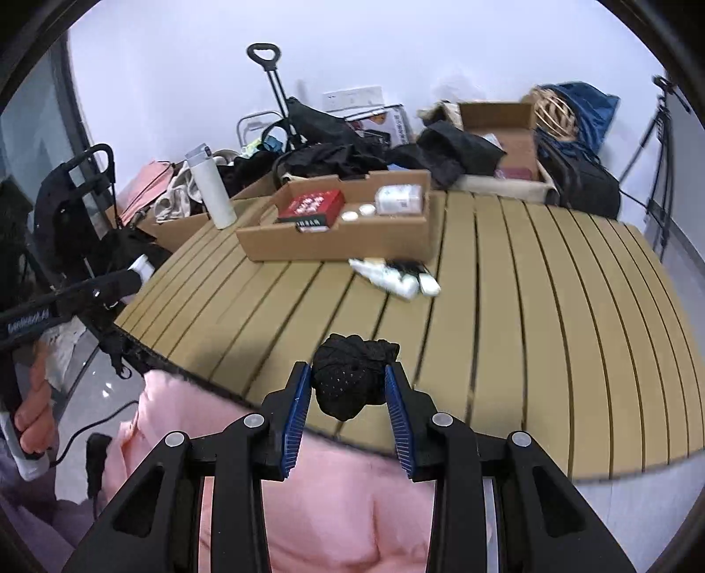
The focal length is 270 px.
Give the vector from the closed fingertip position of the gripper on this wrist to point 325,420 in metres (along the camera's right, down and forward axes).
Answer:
(-0.023, 0.082, 0.116)

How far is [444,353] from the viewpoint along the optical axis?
27.2 centimetres

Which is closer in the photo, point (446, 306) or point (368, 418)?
point (368, 418)

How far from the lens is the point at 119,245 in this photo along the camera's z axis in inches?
28.29

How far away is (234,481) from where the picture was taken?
0.160 ft

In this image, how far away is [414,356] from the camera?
0.911ft

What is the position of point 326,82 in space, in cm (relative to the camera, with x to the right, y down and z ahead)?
(-8.8, -88.5, 84.2)

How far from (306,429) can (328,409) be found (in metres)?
0.155

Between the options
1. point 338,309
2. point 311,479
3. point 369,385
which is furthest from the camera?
point 338,309

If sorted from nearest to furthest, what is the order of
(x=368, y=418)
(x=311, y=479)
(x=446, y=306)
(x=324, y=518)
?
(x=324, y=518), (x=311, y=479), (x=368, y=418), (x=446, y=306)

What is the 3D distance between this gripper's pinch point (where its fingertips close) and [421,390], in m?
0.149

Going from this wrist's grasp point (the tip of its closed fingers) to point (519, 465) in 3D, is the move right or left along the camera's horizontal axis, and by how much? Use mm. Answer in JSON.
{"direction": "right", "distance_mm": 43}

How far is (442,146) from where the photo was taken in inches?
19.88

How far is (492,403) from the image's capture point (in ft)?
0.721

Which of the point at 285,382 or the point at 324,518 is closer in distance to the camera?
the point at 324,518

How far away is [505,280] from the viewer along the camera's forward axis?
0.324 m

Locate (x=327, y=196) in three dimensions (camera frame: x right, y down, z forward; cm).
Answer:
(-4.3, -20.7, 52.2)

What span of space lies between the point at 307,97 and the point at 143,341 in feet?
3.577

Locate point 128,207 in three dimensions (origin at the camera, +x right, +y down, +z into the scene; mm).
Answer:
(-1218, -510, 1071)

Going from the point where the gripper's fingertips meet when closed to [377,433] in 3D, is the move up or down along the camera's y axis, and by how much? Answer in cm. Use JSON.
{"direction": "down", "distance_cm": 8.7}

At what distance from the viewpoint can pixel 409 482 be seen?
0.176 metres

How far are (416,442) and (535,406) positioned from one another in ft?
0.727

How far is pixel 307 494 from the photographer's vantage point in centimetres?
17.5

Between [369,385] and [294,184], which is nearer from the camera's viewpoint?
[369,385]

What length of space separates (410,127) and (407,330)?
90.9 centimetres

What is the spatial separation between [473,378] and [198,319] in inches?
15.66

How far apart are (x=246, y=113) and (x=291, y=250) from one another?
3.529 ft
